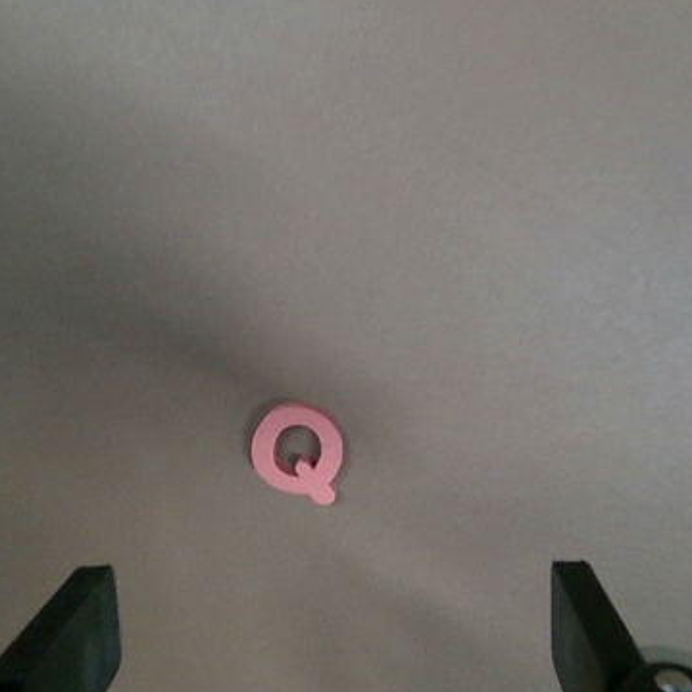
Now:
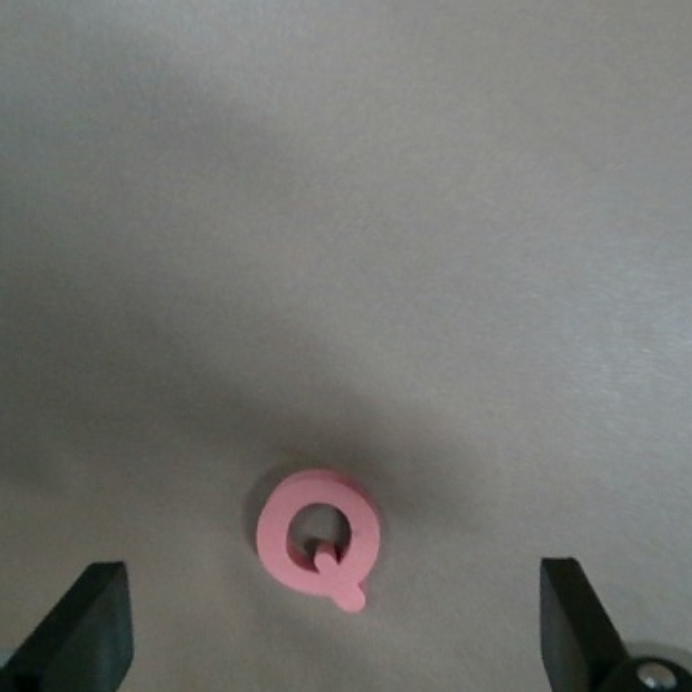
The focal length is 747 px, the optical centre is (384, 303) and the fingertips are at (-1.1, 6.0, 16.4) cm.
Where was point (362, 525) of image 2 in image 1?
[329, 441]
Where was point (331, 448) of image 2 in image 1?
[305, 384]
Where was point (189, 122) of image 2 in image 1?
[180, 151]
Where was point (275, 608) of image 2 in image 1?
[263, 504]
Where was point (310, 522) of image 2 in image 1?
[291, 440]
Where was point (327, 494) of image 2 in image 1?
[303, 419]
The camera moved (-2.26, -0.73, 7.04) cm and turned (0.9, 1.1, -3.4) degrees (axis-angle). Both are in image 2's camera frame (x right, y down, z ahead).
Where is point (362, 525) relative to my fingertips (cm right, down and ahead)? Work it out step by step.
In image 1: (329, 441)
Lens distortion: small
With the camera's turn undone = (329, 441) rotated by (-0.9, -1.1, 3.4) degrees = (306, 449)
Shift in y = 449 - 525 = -76 px
Pixels from centre = 449 - 303 = 146 px
Depth = (focal length * move down - pixels from centre * move ahead) / shift = (747 * (-0.73) - 146 * 7.04) / (-76) = (-545.31 - 1027.84) / (-76) = -1573.15 / (-76) = 20.7 cm
Right of the camera = (x - centre x) * depth / focal length = (362 - 384) * 20.7 / 747 = -0.6 cm
Down from the camera = (y - centre y) * depth / focal length = (525 - 303) * 20.7 / 747 = 6.2 cm
From the fingertips = (right, down, depth) - fingertips = (-0.6, 6.2, 20.7) - (-1.1, 6.0, 16.4) = (0.5, 0.2, 4.3) cm
Between the fingers? no
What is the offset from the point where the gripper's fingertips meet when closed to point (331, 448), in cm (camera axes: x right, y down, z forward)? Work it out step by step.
In image 1: (305, 384)
Lens distortion: small
With the camera's turn undone = (305, 384) rotated by (-0.9, -1.1, 3.4) degrees = (285, 391)
Shift in y = 391 - 448 = -57 px
Pixels from centre = 391 - 303 = 88 px
Depth = (focal length * move down - pixels from centre * move ahead) / shift = (747 * (-0.73) - 88 * 7.04) / (-57) = (-545.31 - 619.52) / (-57) = -1164.83 / (-57) = 20.4 cm
Right of the camera = (x - centre x) * depth / focal length = (331 - 384) * 20.4 / 747 = -1.4 cm
Down from the camera = (y - centre y) * depth / focal length = (448 - 303) * 20.4 / 747 = 4.0 cm
From the fingertips = (right, down, depth) - fingertips = (-1.4, 4.0, 20.4) - (-1.1, 6.0, 16.4) = (-0.3, -2.0, 4.0) cm
Between the fingers? no
